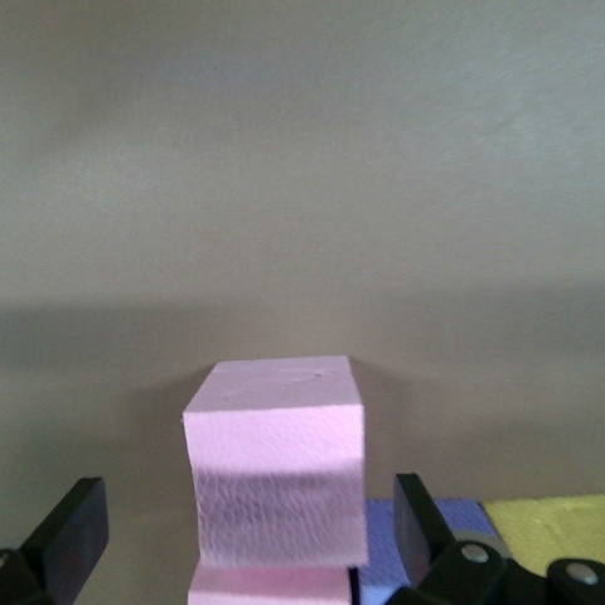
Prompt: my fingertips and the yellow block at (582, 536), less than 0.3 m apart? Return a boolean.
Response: True

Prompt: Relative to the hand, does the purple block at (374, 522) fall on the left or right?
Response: right

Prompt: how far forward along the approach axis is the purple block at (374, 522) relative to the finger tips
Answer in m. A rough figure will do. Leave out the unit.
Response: 0.04

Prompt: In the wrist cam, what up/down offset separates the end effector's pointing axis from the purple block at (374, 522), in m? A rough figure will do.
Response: down 0.04

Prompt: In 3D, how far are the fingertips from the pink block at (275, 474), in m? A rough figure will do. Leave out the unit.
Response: 0.01

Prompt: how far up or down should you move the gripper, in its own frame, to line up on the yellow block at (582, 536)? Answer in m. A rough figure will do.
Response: down 0.04

